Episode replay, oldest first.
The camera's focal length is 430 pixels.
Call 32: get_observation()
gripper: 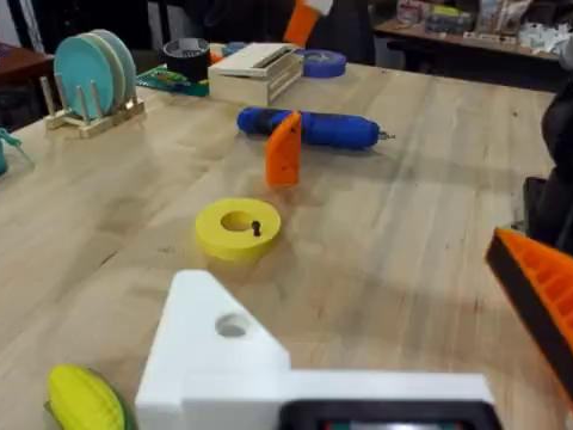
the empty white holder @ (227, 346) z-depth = 5 inches
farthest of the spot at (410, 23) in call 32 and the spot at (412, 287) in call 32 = the spot at (410, 23) in call 32
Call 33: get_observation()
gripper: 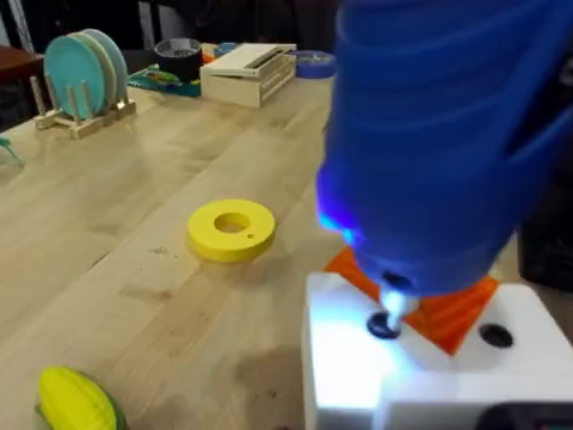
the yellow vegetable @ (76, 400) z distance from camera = 11 inches
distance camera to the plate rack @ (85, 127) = 25 inches
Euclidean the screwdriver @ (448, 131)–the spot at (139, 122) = 26 inches
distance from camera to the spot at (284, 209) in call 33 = 20 inches
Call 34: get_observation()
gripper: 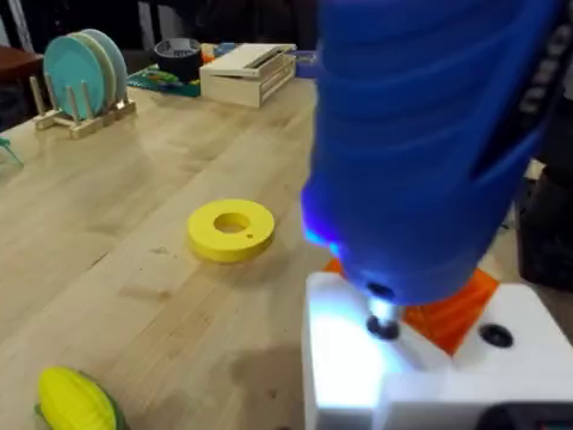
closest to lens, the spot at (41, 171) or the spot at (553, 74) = the spot at (553, 74)
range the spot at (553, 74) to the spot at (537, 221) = 17 inches
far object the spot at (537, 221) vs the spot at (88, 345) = the spot at (537, 221)
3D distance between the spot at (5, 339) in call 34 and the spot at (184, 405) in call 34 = 6 inches
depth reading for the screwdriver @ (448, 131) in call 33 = 4 inches
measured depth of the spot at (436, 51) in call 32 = 78 inches
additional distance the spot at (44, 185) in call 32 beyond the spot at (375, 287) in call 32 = 5 inches
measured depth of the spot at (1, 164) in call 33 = 22 inches
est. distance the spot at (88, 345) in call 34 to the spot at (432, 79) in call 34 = 13 inches
